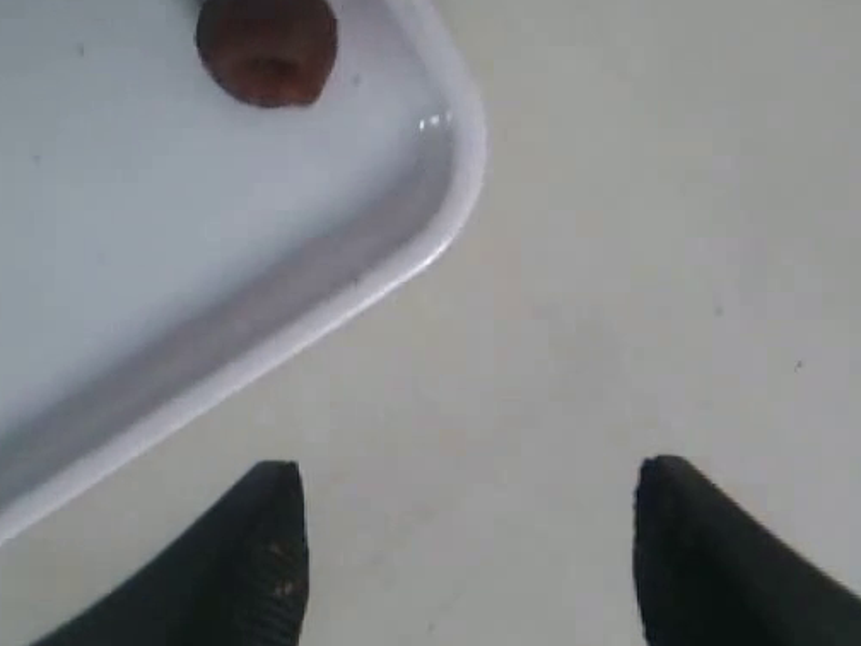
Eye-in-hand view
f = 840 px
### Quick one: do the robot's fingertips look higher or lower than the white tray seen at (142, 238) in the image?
In the image, the robot's fingertips appear lower than the white tray seen at (142, 238).

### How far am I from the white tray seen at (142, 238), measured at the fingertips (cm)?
It's 10.8 cm.

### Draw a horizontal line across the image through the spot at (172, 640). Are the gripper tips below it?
No.

